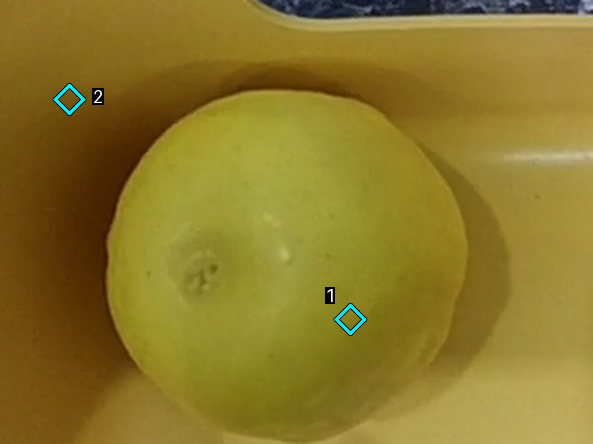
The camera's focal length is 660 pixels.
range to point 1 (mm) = 107
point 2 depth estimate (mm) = 124
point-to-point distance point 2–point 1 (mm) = 69
